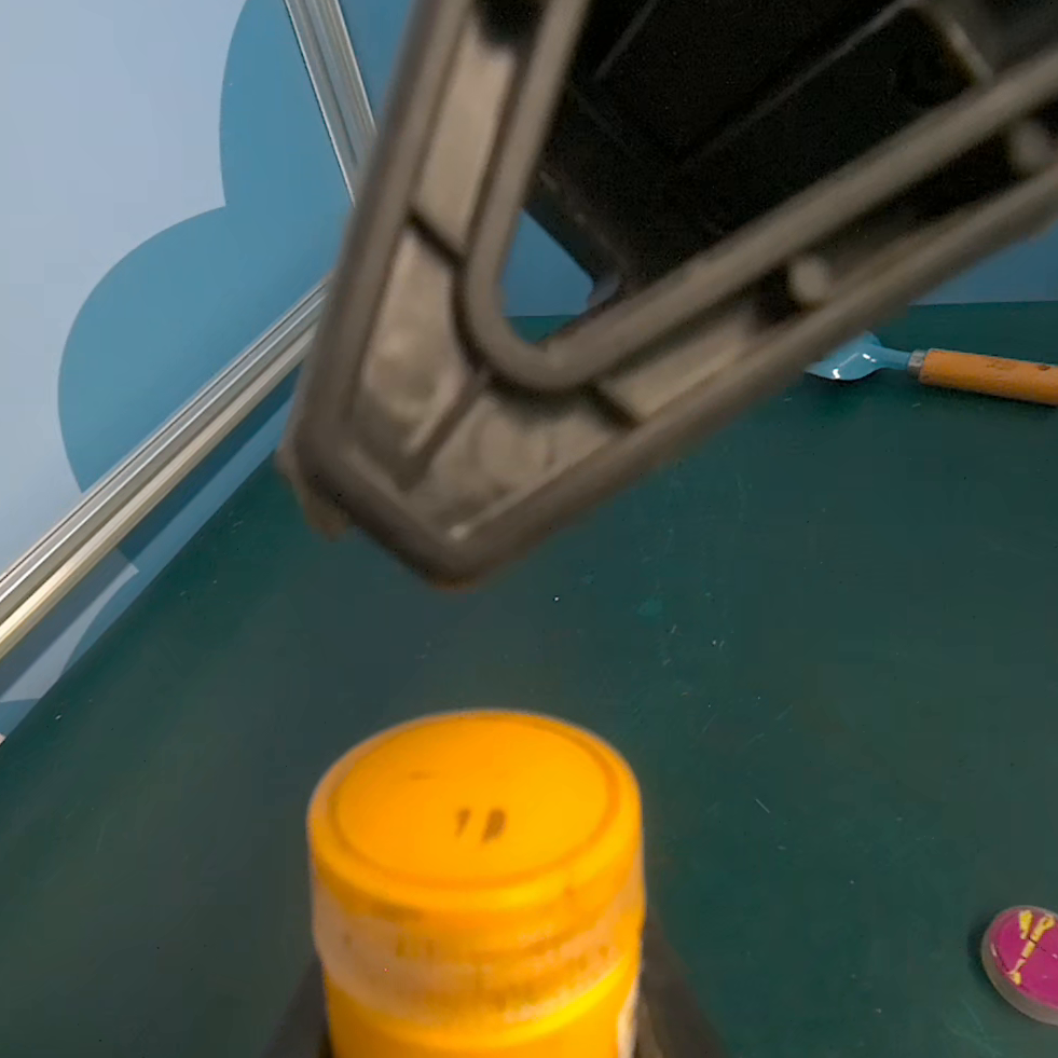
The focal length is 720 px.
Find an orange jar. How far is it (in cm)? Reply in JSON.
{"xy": [475, 822], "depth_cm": 6.3}
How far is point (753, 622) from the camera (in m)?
0.393
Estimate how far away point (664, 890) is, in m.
0.308
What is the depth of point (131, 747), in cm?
44.0
